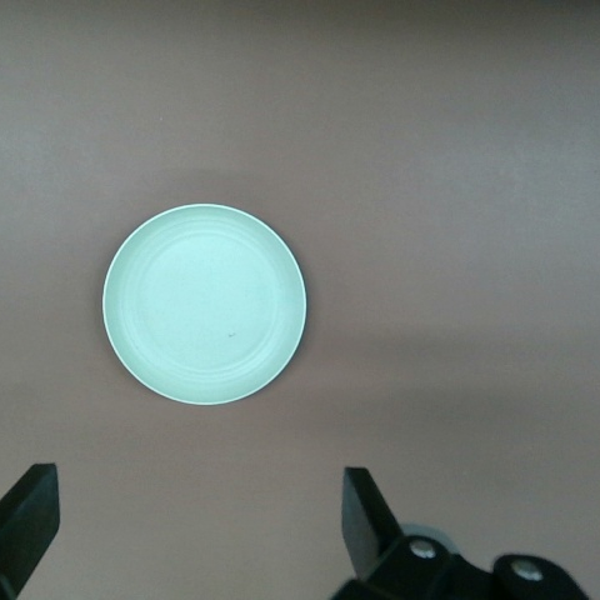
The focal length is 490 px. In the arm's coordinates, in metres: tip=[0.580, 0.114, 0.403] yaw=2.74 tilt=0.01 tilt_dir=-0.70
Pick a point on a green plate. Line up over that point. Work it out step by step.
Green plate: pixel (204, 294)
Spot straight below the gripper: (227, 314)
Error right in the image: about -0.027 m
Error up in the image: about 0.023 m
Image right, in the arm's axes = (cos(yaw), sin(yaw)) = (cos(2.74), sin(2.74)) = (-0.920, 0.391)
Image up, in the arm's axes = (-sin(yaw), cos(yaw)) = (-0.391, -0.920)
Move = error right * image right + error up * image up = -0.027 * (-0.920, 0.391) + 0.023 * (-0.391, -0.920) = (0.016, -0.032) m
Goal = tip + move = (0.580, 0.114) + (0.016, -0.032) = (0.596, 0.082) m
Length of the move = sqrt(0.016^2 + (-0.032)^2) = 0.036 m
Already lined up (within 0.02 m)? 0.036 >= 0.02, so no
